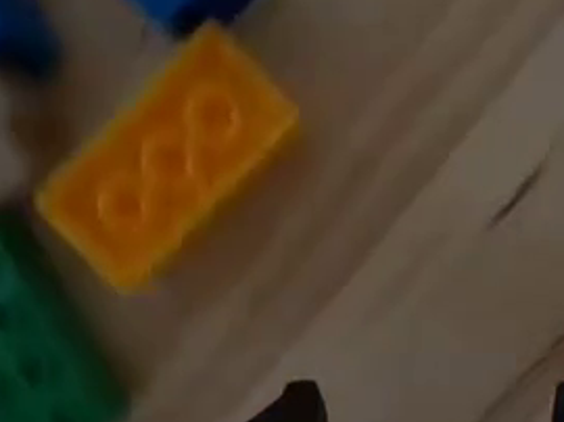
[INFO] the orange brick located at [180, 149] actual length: 6.5 centimetres.
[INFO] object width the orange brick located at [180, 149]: 3.2 centimetres.
